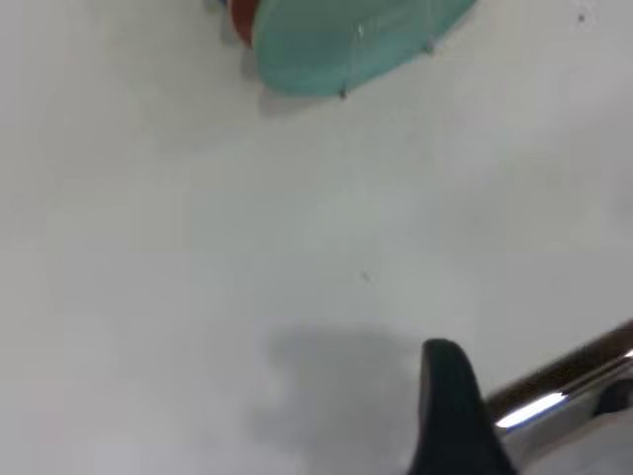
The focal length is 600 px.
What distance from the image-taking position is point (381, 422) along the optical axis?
504mm

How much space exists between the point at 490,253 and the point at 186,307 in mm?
262

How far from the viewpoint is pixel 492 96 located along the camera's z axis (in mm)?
523

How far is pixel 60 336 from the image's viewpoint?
0.526 metres

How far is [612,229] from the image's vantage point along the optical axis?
507 mm

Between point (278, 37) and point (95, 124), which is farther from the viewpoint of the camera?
point (95, 124)

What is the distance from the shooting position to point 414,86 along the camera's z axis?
0.528 meters

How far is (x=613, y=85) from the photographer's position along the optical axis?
0.518 metres

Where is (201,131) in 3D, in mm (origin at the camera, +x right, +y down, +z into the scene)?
(-108, -101, 536)

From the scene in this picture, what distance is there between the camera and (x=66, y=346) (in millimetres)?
525

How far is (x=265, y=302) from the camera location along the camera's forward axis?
1.702 ft

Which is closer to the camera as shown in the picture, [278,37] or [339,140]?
[278,37]

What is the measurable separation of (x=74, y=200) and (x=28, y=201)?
4.2cm

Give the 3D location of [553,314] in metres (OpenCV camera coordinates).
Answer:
(0.190, 0.057, 0.504)

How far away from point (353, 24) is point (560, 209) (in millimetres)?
229

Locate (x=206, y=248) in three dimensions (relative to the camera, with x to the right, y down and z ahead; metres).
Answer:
(-0.102, 0.004, 0.526)

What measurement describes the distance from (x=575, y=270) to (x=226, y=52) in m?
0.353

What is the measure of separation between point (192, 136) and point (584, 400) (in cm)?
39.7

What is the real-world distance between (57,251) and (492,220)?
0.376 meters

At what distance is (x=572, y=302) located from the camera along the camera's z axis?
50.4 centimetres
